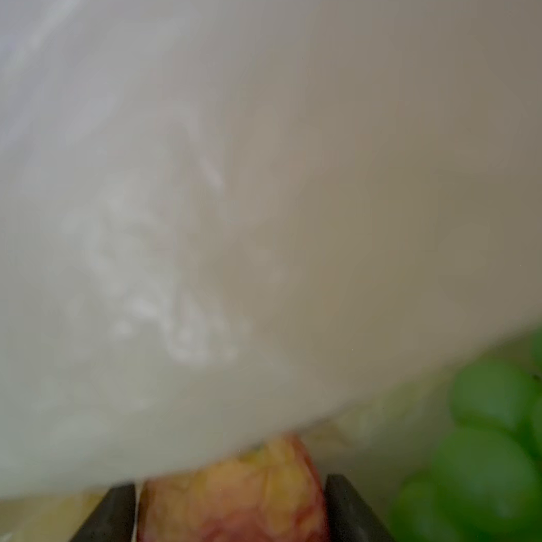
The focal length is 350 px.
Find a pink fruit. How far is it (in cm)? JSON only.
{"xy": [234, 527], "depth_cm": 7.0}
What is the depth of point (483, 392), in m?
0.076
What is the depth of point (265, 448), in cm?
7.8
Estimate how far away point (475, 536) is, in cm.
6.8
